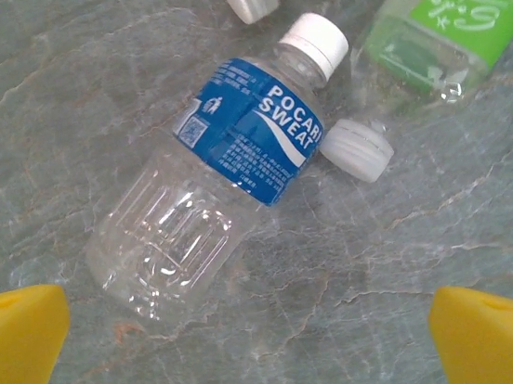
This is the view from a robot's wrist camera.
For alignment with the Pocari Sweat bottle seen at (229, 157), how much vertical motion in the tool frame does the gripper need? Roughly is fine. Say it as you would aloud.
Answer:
one centimetre up
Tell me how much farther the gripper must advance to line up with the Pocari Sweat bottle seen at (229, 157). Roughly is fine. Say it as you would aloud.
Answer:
seven centimetres
